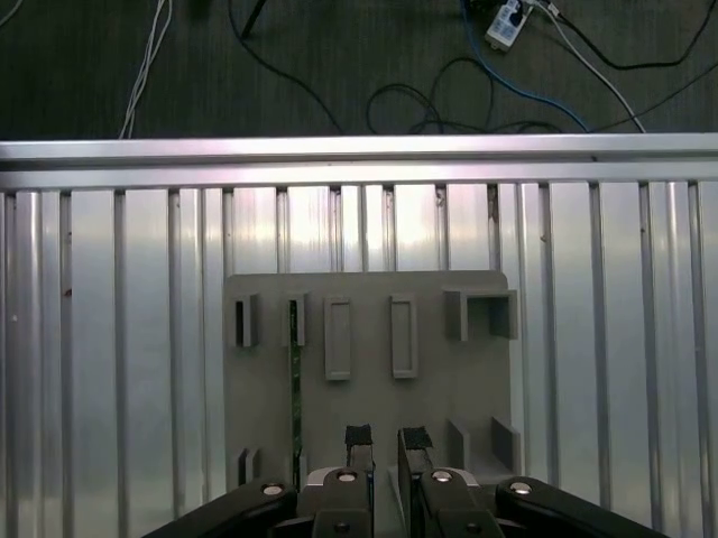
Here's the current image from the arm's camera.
Tell me the distance between the grey holder plate at pixel (477, 392) and the spot at (603, 448). Reply in plain English.
Somewhere around 4.3 in.
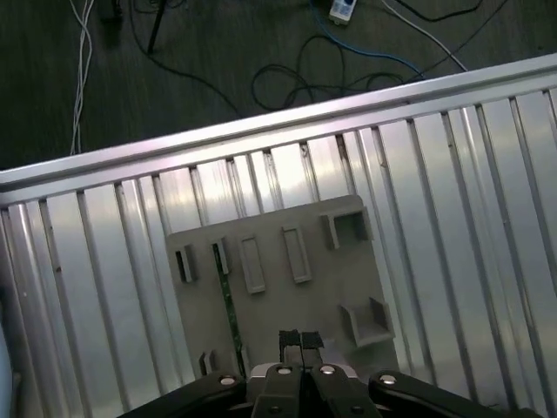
Tell me the distance between the spot at (427, 277) and the spot at (501, 88). Reply in plain English.
Somewhere around 8.7 in.
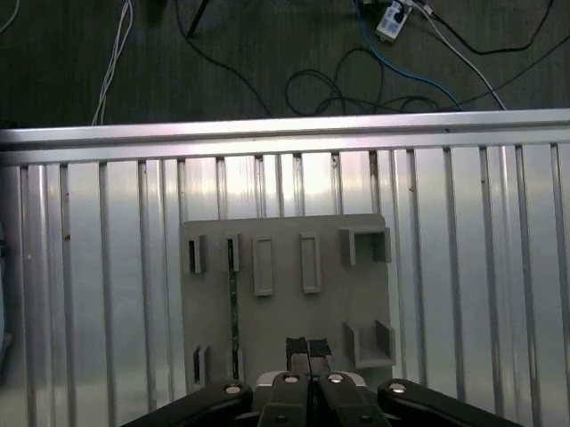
Tell me the distance between the ram at pixel (233, 311) and the gray fixture plate at pixel (285, 311). Reply in plain English.
Somewhere around 2.0 in.
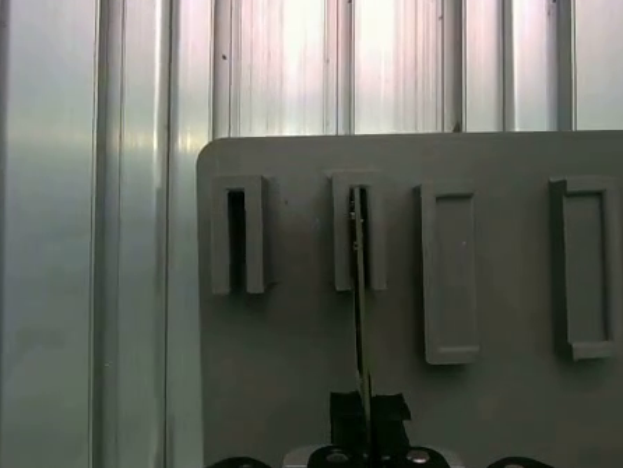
Tell me the distance between the grey holder plate at pixel (278, 365) and the thin memory stick at pixel (359, 308). Reply in plain English.
Somewhere around 1.6 in.
